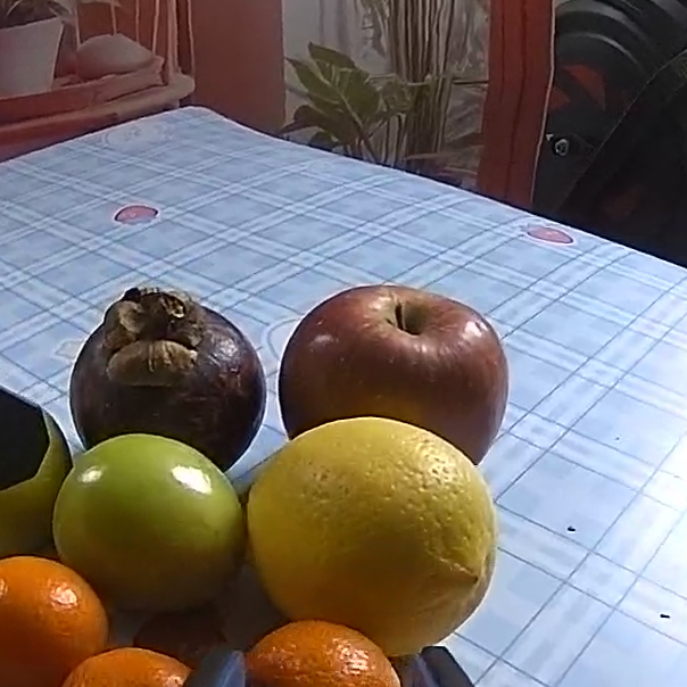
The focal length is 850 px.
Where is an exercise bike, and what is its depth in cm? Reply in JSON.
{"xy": [671, 145], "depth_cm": 100.9}
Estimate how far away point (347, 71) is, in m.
0.972
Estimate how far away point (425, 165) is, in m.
1.080
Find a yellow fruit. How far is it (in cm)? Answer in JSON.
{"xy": [369, 520], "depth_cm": 18.0}
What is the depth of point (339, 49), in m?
0.955
